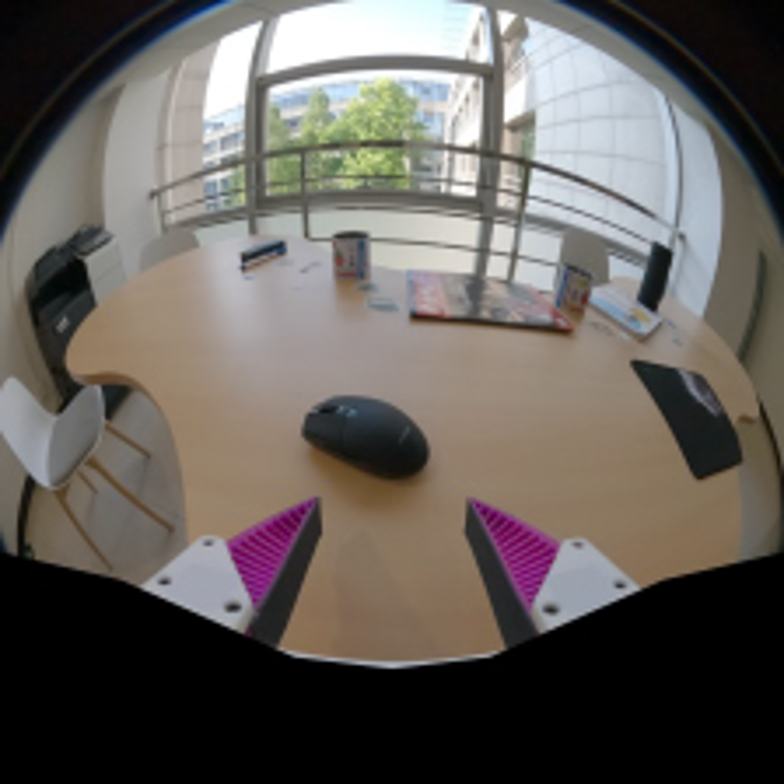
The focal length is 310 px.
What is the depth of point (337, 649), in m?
0.138
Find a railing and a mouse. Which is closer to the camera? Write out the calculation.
Railing: at (512, 201), depth ≈ 145.5 cm
Mouse: at (369, 435), depth ≈ 23.7 cm
Compare the depths: 23.7 < 145.5
Closer: mouse
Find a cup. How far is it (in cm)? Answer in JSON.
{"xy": [348, 250], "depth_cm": 51.2}
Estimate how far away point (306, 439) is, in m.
0.261
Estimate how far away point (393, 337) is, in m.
0.402
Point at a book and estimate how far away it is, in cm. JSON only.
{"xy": [432, 295], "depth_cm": 49.3}
